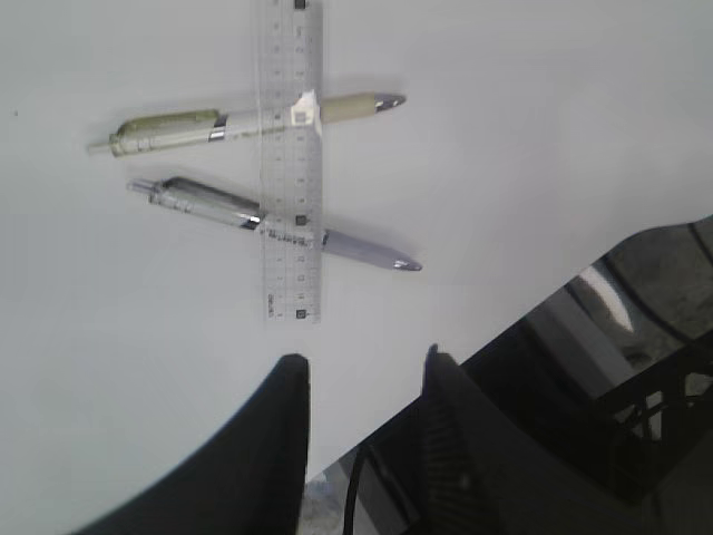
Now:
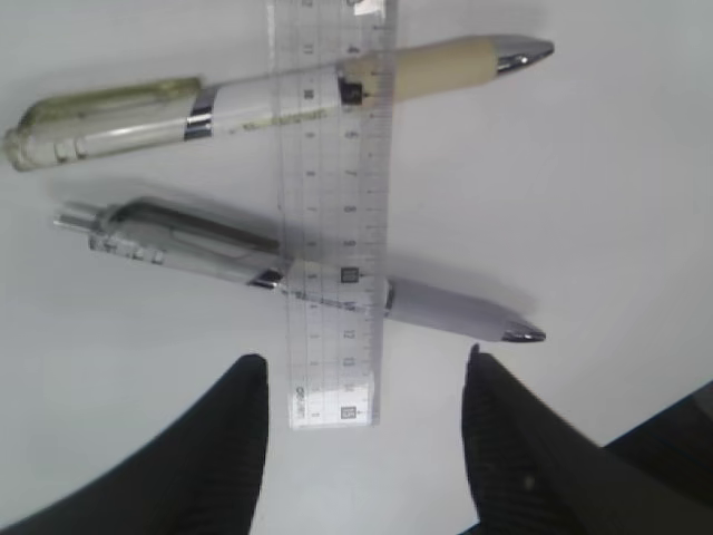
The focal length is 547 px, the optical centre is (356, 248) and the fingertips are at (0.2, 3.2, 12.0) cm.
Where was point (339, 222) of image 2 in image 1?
[295, 188]
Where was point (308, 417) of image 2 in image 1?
[275, 316]
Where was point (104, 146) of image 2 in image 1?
[165, 143]
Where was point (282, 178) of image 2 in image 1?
[262, 162]
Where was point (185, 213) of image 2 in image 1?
[204, 184]
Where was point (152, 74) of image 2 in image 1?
[191, 107]
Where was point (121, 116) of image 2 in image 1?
[175, 127]
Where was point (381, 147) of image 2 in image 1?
[317, 146]
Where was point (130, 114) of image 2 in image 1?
[180, 126]
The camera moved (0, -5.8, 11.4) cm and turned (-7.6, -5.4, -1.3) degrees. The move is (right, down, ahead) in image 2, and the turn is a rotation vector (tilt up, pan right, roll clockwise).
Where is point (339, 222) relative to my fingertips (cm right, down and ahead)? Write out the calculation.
Match in image 1: (295, 188)
Lens distortion: small
Corrected for the turn = (295, 188) rotated by (7.6, 5.4, 1.3) degrees = (348, 113)
Disparity in y = 113 - 222 = -109 px
Pixels from centre = 113 - 248 = -135 px
Depth = (focal length * move down - pixels from centre * move ahead) / disparity = (547 * (-5.8) - (-135) * 11.4) / (-109) = (-3172.6 - (-1539)) / (-109) = -1633.6 / (-109) = 15.0 cm
Right of the camera = (x - centre x) * depth / focal length = (339 - 356) * 15.0 / 547 = -0.5 cm
Down from the camera = (y - centre y) * depth / focal length = (222 - 248) * 15.0 / 547 = -0.7 cm
Offset = (right, down, depth) - fingertips = (-0.5, -0.7, 15.0) - (0.2, 3.2, 12.0) = (-0.7, -3.9, 3.0) cm
Between the fingers? no
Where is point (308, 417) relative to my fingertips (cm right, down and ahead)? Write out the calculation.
Match in image 1: (275, 316)
Lens distortion: small
Corrected for the turn = (275, 316) rotated by (7.6, 5.4, 1.3) degrees = (327, 242)
Disparity in y = 242 - 417 = -175 px
Pixels from centre = 242 - 248 = -6 px
Depth = (focal length * move down - pixels from centre * move ahead) / disparity = (547 * (-5.8) - (-6) * 11.4) / (-175) = (-3172.6 - (-68.4)) / (-175) = -3104.2 / (-175) = 17.7 cm
Right of the camera = (x - centre x) * depth / focal length = (308 - 356) * 17.7 / 547 = -1.6 cm
Down from the camera = (y - centre y) * depth / focal length = (417 - 248) * 17.7 / 547 = 5.5 cm
Offset = (right, down, depth) - fingertips = (-1.6, 5.5, 17.7) - (0.2, 3.2, 12.0) = (-1.8, 2.3, 5.7) cm
Between the fingers? no
